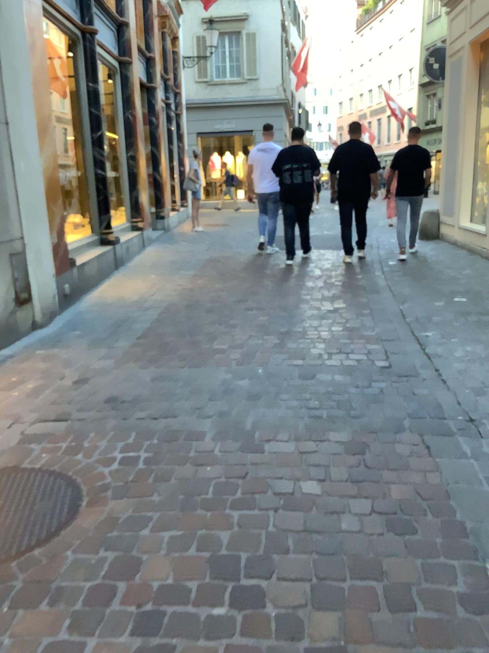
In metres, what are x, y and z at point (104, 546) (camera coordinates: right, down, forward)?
(-0.48, 0.78, 1.89)

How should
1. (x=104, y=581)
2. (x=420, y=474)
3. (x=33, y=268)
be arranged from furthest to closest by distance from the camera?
(x=33, y=268) > (x=420, y=474) > (x=104, y=581)

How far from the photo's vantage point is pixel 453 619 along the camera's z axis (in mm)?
1530

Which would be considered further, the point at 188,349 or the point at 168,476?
the point at 188,349

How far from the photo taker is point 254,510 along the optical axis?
2.03 m

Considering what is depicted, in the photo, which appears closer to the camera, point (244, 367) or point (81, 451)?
point (81, 451)

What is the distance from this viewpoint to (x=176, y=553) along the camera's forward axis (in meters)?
1.81

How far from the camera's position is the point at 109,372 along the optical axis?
3.59m

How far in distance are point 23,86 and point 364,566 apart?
4.20 meters

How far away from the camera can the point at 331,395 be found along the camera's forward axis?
3072mm

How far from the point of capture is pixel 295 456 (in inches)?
95.1

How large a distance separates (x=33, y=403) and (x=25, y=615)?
1724 mm

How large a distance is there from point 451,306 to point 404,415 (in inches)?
89.7

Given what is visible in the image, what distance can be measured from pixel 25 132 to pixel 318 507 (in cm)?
373

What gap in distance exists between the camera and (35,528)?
2.03 metres

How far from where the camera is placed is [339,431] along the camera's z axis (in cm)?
264

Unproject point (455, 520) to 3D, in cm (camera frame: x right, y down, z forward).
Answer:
(76, 72, 195)

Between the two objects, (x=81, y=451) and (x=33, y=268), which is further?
(x=33, y=268)

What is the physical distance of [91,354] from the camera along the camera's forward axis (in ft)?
13.0

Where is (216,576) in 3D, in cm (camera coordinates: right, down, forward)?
(-8, 80, 170)

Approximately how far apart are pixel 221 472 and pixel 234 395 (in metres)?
0.84

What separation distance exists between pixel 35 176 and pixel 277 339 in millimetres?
2366

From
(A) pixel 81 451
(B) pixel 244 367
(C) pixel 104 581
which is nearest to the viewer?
(C) pixel 104 581
